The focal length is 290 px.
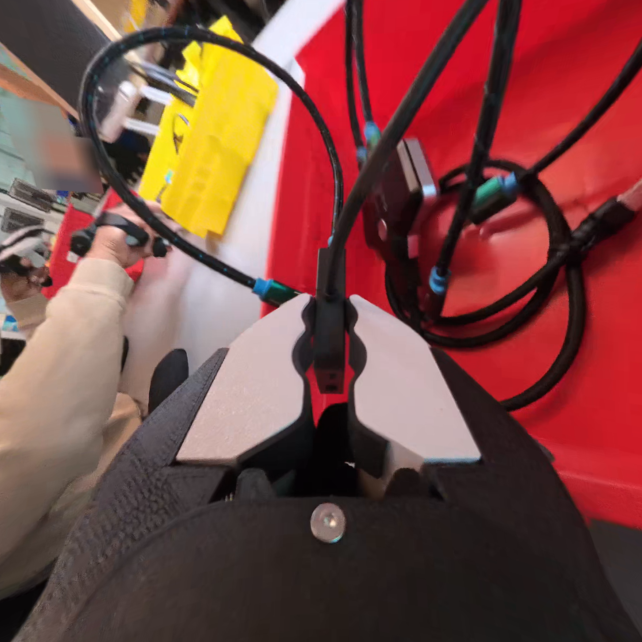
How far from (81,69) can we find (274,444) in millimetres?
919

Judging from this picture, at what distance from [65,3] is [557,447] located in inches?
35.80

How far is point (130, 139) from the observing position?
3409 mm

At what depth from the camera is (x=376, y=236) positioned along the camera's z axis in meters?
0.220

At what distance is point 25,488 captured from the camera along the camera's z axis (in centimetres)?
37.9

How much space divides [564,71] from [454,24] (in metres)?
0.191

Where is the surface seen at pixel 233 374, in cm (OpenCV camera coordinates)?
(-2.5, 1.5, 8.5)

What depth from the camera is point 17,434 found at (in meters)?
0.375

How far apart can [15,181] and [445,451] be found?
468.0cm

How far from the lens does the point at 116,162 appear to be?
355.4cm

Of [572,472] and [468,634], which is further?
[572,472]

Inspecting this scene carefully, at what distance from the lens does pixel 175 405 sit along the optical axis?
0.253 ft

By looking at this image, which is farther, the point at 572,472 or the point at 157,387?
the point at 157,387

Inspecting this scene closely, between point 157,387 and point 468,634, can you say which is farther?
point 157,387

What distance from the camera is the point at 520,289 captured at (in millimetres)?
161

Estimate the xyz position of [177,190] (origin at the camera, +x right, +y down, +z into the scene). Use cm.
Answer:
(-21.8, -19.9, 45.7)

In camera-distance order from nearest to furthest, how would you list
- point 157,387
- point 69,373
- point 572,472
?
point 572,472
point 69,373
point 157,387

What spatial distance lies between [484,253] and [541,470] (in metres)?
0.169

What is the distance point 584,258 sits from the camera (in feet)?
0.497

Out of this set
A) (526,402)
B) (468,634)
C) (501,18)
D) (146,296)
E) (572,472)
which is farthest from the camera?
(146,296)

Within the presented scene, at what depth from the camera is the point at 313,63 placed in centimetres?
22.5

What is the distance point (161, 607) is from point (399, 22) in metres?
0.298

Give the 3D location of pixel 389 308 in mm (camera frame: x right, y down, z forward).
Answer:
(56, -10, 235)
